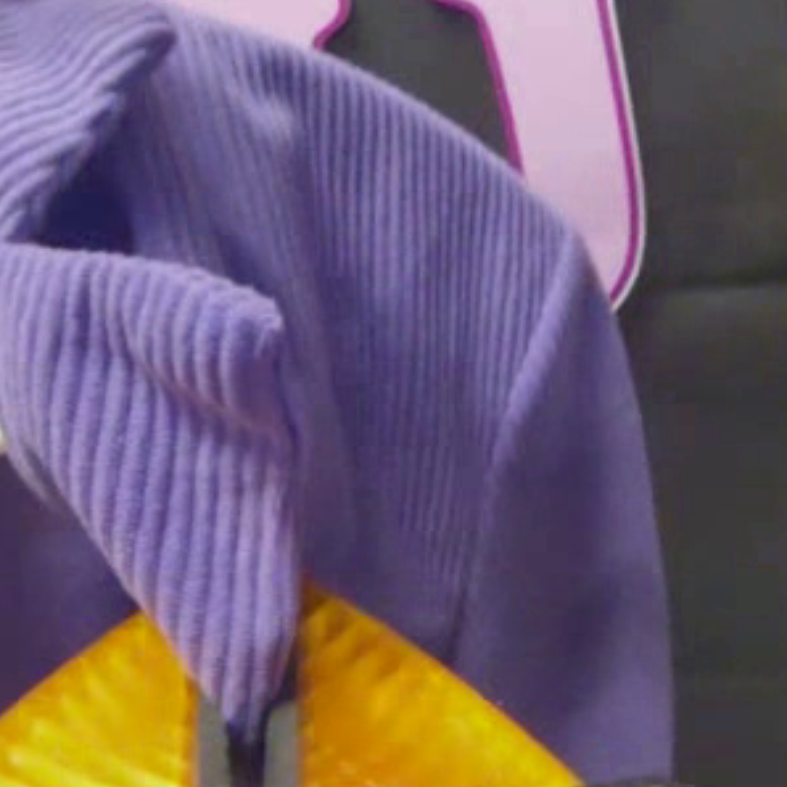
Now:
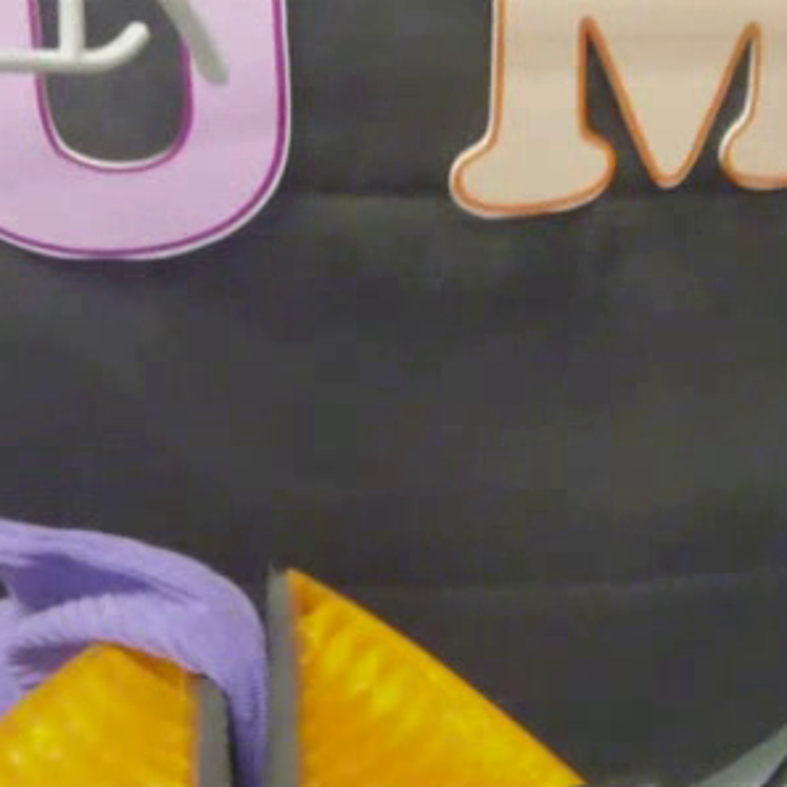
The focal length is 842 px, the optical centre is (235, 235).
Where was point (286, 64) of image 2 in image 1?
[634, 151]
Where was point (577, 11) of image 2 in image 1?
out of view
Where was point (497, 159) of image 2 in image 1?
out of view
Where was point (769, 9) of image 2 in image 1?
out of view
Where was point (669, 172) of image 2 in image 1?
out of view
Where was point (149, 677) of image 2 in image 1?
on the gripper
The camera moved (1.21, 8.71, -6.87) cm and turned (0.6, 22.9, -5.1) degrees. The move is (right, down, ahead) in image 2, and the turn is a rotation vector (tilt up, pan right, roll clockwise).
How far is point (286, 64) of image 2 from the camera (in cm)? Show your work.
In image 1: (634, 151)
Lens distortion: too large to triangulate
Estimated depth ≈ 52.8 cm
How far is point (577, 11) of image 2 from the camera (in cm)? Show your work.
In image 1: out of view, so can't triangulate
Estimated depth ≈ 48.4 cm
